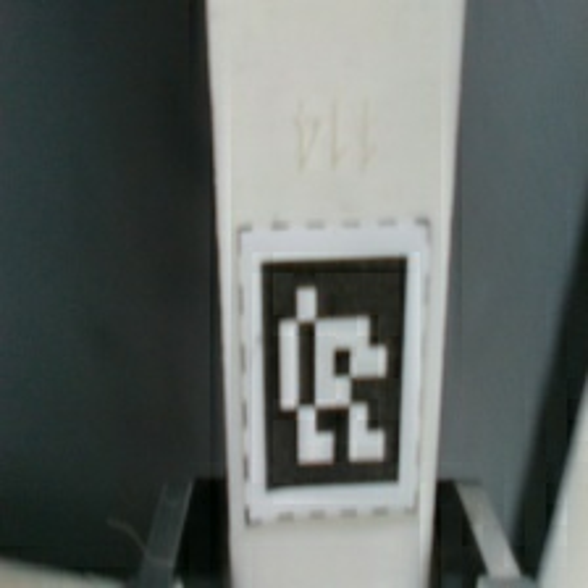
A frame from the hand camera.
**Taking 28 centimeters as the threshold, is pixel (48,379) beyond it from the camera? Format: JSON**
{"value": false}

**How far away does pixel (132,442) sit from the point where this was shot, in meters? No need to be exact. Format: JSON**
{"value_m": 0.17}

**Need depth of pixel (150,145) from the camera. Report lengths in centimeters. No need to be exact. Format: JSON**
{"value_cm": 15}

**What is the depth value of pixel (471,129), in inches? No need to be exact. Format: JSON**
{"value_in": 6}

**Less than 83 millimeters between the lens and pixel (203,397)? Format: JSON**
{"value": false}

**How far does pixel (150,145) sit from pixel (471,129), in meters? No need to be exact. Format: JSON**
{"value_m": 0.12}

